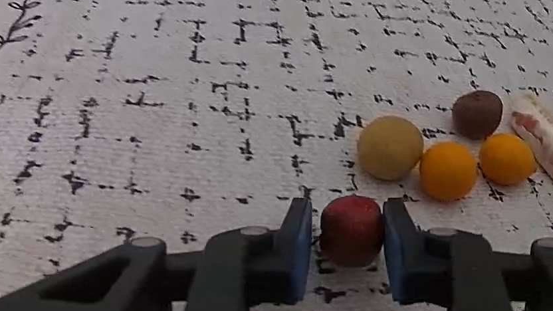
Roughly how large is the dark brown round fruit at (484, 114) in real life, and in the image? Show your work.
Real span ≈ 2.5 cm
Opposite edges: (452, 114), (502, 114)
Apparent span = 502 - 452 = 50 px
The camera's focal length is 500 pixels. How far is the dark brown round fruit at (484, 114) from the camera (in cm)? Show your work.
Distance = focal length * real span / apparent span = 500 * 2.5 / 50 = 25.0 cm
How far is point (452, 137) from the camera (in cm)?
23.8
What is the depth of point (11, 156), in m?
0.157
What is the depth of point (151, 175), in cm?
17.2
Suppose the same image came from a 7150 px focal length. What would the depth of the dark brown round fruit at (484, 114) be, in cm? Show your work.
Distance = focal length * real span / apparent span = 7150 * 2.5 / 50 = 357.5 cm
